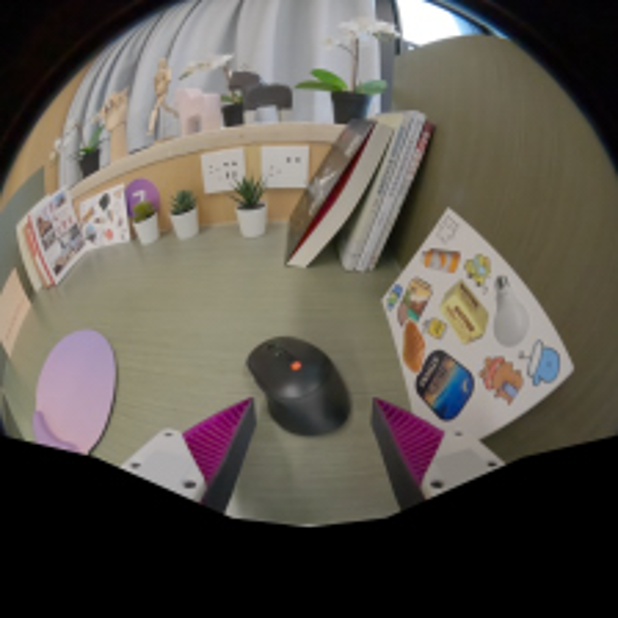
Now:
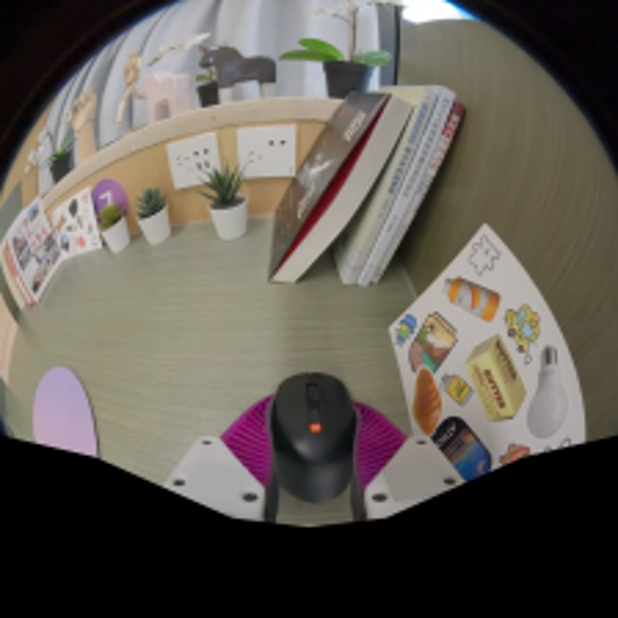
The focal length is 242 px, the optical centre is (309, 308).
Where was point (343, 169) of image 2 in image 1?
[343, 177]
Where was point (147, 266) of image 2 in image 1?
[178, 254]
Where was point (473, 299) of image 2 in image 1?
[441, 261]
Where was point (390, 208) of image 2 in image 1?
[379, 206]
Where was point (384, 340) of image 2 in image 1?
[378, 308]
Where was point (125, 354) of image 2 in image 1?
[157, 316]
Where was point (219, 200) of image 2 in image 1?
[244, 203]
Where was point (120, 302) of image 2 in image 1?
[152, 279]
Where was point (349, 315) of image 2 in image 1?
[349, 290]
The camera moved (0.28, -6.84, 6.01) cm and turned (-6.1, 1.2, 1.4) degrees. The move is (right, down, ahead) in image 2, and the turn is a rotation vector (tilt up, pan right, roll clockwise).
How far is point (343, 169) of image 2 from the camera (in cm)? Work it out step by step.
Match in image 1: (343, 177)
Lens distortion: too large to triangulate
Depth by eye ≈ 18.6 cm
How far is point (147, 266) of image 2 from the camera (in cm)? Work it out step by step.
Match in image 1: (178, 254)
Lens distortion: too large to triangulate
Depth by eye ≈ 31.7 cm
